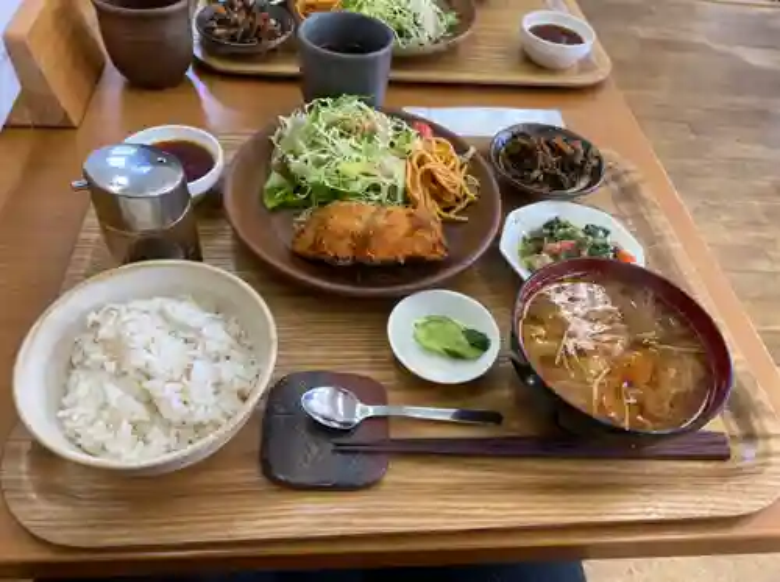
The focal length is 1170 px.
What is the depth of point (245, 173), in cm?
84.6
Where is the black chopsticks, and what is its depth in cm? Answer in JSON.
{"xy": [553, 447], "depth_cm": 70.0}
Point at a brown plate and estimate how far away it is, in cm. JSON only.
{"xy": [356, 276], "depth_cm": 78.5}
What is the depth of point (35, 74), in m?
0.874
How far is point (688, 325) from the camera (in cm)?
73.3
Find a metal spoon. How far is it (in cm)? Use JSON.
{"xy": [356, 411], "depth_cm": 70.4}
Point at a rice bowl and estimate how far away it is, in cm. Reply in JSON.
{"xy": [167, 367], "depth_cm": 68.1}
